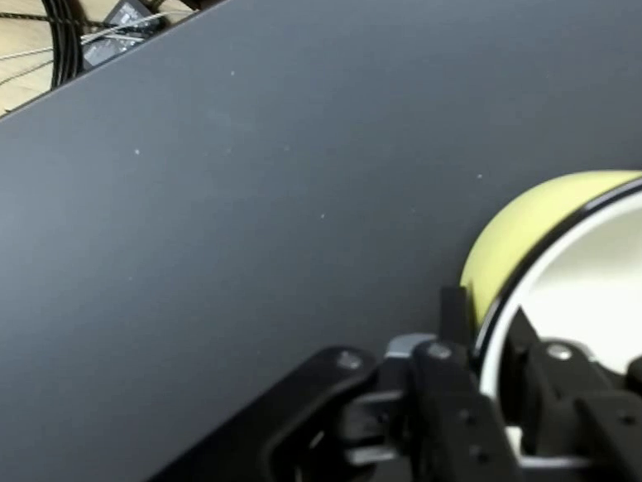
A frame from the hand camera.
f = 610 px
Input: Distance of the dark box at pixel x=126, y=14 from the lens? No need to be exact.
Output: around 96 centimeters
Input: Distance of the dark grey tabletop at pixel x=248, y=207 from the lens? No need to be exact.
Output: around 22 centimeters
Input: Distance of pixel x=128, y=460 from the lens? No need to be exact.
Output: around 23 centimeters
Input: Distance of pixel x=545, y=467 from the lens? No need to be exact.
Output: around 9 centimeters
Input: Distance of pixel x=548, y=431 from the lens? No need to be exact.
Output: around 11 centimeters
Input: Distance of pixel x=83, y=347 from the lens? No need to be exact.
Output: around 23 centimeters
